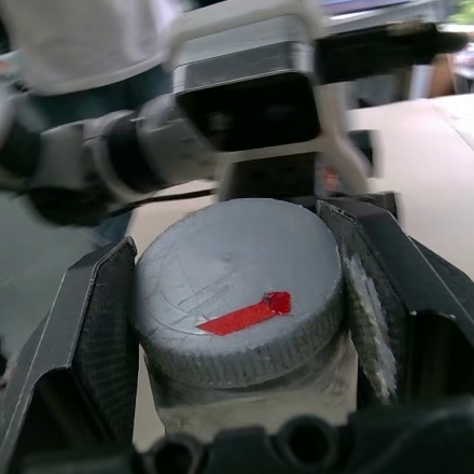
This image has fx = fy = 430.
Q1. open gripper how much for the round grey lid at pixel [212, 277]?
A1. 4.1 centimetres, roughly.

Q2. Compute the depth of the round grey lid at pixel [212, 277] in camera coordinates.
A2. The round grey lid at pixel [212, 277] sits about 8.7 centimetres away.

